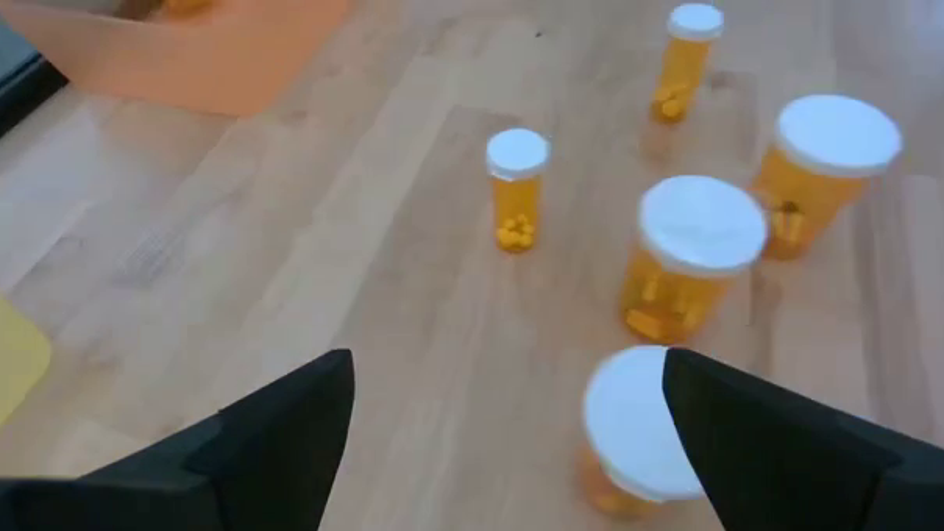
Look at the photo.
At what distance from the camera does the broad round white cap @ (702, 224) appear? I need it in m. Answer: 0.183 m
To get the broad round white cap @ (702, 224) straight ahead of the gripper, up or down in its camera view? Answer: up
Sideways move to line up with the broad round white cap @ (702, 224), please. I need it in m. Answer: right by 0.076 m
